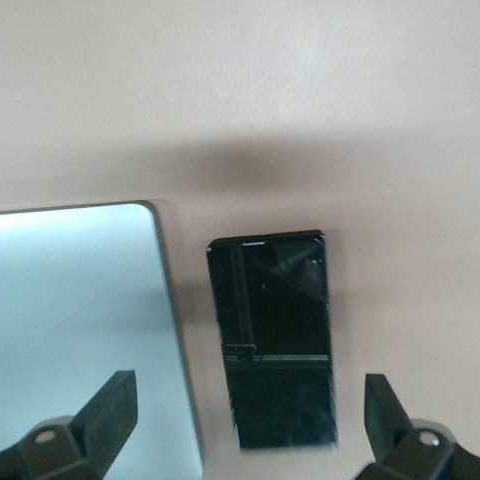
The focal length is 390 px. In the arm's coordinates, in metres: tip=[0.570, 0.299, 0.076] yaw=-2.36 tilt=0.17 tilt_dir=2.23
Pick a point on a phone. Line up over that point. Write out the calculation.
Phone: pixel (274, 336)
Spot straight below the gripper: (263, 309)
Gap right in the picture: about 0.006 m
Gap up in the picture: about -0.019 m
Picture right, in the arm's axes = (cos(yaw), sin(yaw)) = (cos(-2.36), sin(-2.36)) = (-0.710, -0.704)
Picture up, in the arm's axes = (-sin(yaw), cos(yaw)) = (0.704, -0.710)
Move = gap right * picture right + gap up * picture up = 0.006 * (-0.710, -0.704) + (-0.019) * (0.704, -0.710) = (-0.018, 0.009) m
Goal = tip + move = (0.570, 0.299) + (-0.018, 0.009) = (0.552, 0.308) m
Length of the move = sqrt((-0.018)^2 + 0.009^2) = 0.02012 m
Lined up to begin with (within 0.02 m)? 0.02012 >= 0.02, so no
